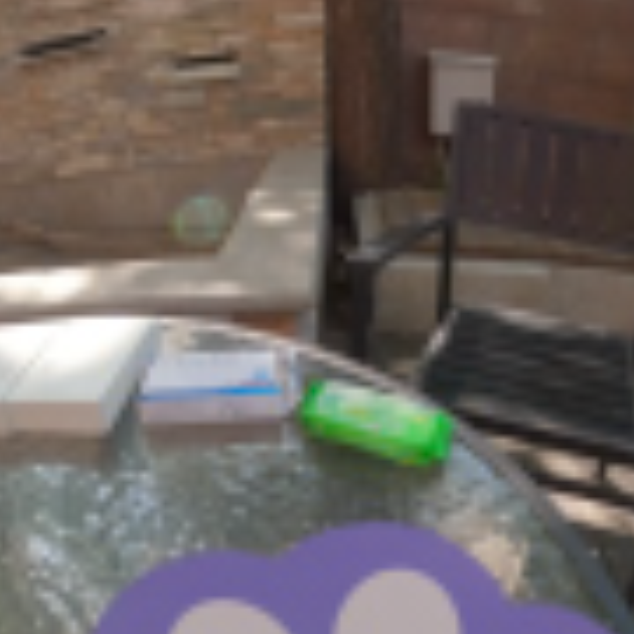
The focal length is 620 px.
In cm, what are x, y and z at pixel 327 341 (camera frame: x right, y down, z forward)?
(3.8, 8.5, 221.9)

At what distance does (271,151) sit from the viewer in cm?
305.4

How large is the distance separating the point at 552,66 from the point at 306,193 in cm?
183.2

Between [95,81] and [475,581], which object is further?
[95,81]

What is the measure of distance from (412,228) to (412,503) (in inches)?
33.53

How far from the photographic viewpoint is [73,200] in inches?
123.50

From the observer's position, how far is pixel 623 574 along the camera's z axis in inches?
46.10

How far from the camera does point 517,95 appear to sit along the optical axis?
3049 millimetres

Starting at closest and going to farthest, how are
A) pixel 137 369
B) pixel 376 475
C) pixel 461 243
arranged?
pixel 376 475
pixel 137 369
pixel 461 243

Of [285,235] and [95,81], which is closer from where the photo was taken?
[285,235]

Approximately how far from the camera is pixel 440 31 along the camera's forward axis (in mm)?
2921

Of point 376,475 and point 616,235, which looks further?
point 616,235

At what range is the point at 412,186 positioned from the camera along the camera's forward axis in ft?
10.629

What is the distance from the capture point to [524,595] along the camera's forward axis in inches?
10.38

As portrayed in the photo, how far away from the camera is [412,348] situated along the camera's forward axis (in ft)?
7.015

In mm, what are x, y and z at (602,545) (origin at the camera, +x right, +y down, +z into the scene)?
(673, 501, 1257)

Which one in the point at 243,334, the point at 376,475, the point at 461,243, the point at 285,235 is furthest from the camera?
the point at 461,243

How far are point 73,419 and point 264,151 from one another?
2.813 metres

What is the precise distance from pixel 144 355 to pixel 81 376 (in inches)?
2.55

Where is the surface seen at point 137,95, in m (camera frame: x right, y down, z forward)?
(-0.892, -1.183, 2.928)

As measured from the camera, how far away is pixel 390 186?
3067 mm

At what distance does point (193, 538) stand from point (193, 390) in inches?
4.93

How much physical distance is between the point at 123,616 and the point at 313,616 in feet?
0.302
